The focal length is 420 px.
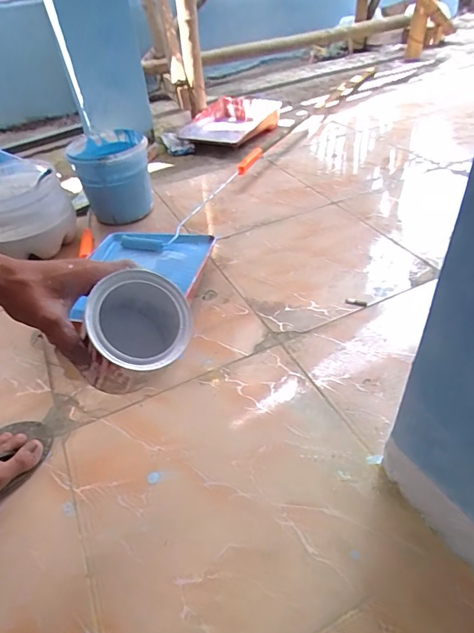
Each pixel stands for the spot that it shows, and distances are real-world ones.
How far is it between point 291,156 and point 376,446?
3.723ft

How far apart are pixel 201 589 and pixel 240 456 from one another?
17.4cm

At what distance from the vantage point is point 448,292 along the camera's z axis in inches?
15.22

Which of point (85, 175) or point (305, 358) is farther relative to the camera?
point (85, 175)

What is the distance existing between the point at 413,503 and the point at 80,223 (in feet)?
3.634

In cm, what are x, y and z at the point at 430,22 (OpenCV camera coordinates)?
(98.9, -150.3, 217.4)

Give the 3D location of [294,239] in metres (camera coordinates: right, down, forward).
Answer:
(0.144, -0.193, 1.067)

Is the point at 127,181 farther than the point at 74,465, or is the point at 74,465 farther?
the point at 127,181

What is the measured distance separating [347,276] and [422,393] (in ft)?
1.594

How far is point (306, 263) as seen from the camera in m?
0.992

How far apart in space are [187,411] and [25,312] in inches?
13.60

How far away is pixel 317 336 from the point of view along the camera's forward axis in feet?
2.653

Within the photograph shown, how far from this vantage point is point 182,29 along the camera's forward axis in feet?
5.516

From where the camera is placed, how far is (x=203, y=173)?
1446 millimetres

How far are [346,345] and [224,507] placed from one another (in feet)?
1.189

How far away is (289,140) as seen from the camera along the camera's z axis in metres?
1.610

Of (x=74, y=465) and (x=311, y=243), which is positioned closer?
(x=74, y=465)

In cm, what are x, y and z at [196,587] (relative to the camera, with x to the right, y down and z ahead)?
(-4.8, 32.0, 50.2)

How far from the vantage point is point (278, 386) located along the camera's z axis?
2.355 ft

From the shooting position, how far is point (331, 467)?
1.965ft

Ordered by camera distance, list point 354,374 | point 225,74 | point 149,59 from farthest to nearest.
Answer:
point 225,74 → point 149,59 → point 354,374

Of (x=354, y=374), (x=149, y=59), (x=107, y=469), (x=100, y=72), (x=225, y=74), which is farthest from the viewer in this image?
(x=225, y=74)

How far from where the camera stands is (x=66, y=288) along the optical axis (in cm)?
42.5
